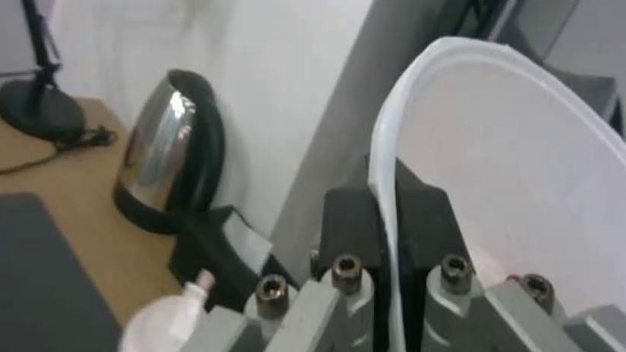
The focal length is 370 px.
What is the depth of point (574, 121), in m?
0.200
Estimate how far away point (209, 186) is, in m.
0.675
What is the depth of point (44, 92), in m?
0.766
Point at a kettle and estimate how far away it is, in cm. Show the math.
Location: (168, 177)
Edges: (130, 138), (222, 168)
Size in pixels = √((222 - 130)² + (168 - 138)²) = 97 px
True size ≈ 19.0 cm
Distance from the camera = focal length · true size / size in pixels = 370 · 19.0 / 97 = 72.5 cm
